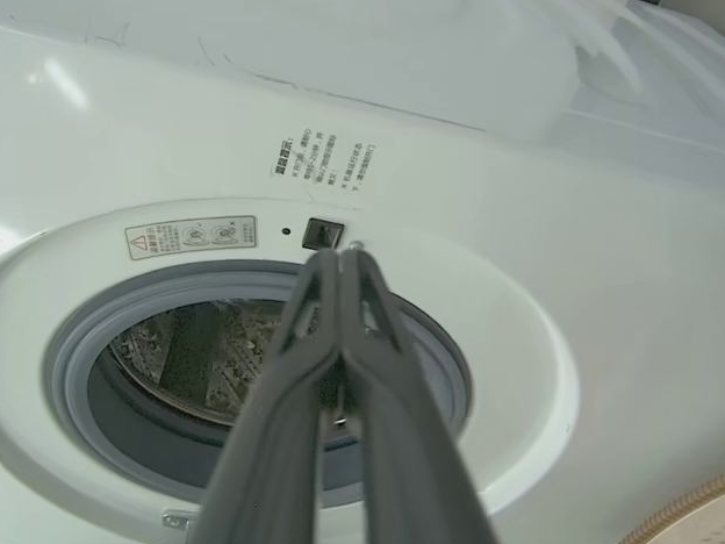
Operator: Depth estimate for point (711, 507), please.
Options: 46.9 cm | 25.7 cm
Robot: 46.9 cm
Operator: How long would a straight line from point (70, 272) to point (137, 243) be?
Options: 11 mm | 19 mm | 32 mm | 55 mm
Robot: 55 mm
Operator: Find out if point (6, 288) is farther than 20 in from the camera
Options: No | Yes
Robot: No
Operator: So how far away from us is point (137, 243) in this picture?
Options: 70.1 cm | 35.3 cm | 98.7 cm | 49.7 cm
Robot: 35.3 cm
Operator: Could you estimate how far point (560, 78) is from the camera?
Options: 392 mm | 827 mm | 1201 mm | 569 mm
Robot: 392 mm
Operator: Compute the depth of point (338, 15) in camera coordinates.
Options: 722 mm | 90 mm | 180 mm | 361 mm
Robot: 361 mm
